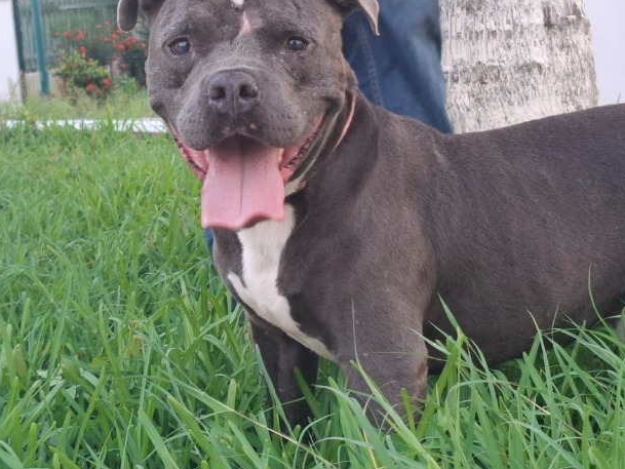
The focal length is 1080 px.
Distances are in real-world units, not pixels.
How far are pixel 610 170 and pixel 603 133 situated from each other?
0.37 feet

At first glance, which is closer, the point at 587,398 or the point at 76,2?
the point at 587,398

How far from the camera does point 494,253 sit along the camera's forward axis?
8.87 ft

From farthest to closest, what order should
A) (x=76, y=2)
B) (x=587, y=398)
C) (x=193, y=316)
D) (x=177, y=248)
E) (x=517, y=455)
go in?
(x=76, y=2) → (x=177, y=248) → (x=193, y=316) → (x=587, y=398) → (x=517, y=455)

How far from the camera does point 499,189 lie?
275 cm

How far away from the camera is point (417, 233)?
2600 mm

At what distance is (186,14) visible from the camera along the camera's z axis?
8.30ft

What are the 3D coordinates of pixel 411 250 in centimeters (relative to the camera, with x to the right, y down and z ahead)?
(23, 4, 256)

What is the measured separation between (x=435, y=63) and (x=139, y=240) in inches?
53.4

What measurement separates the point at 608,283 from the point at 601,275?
0.12 feet

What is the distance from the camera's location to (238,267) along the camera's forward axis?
8.57ft

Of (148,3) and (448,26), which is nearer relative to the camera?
(148,3)

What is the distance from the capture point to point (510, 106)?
4.29 metres

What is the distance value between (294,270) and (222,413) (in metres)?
0.36

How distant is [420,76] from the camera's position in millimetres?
3498

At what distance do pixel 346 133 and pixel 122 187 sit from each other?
2608 mm

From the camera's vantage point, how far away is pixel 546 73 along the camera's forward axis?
4.29 meters

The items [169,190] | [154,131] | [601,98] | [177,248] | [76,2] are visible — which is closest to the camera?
[177,248]

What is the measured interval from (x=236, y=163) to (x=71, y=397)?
27.8 inches

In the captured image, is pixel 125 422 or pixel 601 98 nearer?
pixel 125 422

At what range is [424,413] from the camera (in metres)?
2.34

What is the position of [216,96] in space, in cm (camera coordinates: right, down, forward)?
(-20, -29, 228)

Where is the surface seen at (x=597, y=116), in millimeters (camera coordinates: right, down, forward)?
(762, -315, 2854)
